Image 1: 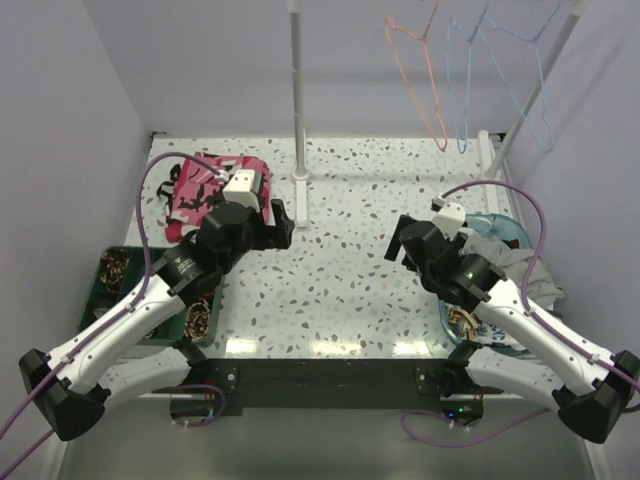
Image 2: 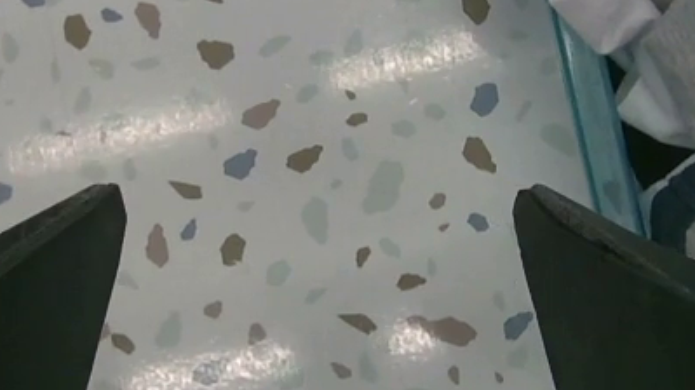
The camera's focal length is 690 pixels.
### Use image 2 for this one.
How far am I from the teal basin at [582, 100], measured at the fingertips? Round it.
about 12 cm

